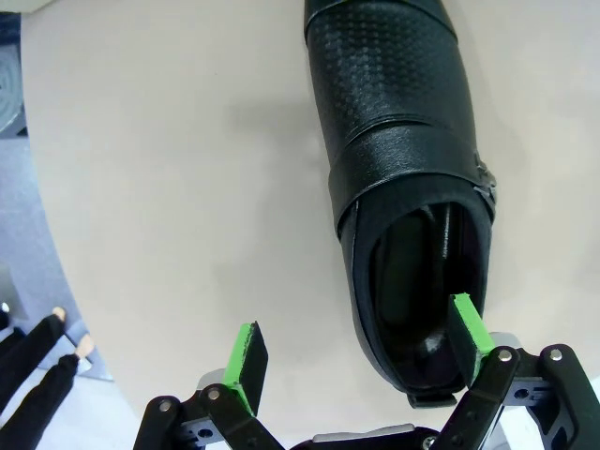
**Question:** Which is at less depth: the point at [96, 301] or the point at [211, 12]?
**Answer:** the point at [211, 12]

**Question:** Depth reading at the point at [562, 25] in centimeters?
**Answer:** 16.4 centimeters

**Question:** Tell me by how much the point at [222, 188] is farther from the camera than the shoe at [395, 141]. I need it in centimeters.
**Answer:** 9.7 centimeters

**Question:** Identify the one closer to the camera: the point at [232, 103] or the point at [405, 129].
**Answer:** the point at [405, 129]

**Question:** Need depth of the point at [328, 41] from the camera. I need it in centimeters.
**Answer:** 14.6 centimeters

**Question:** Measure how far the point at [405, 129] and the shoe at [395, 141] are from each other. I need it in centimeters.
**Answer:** 0.7 centimeters

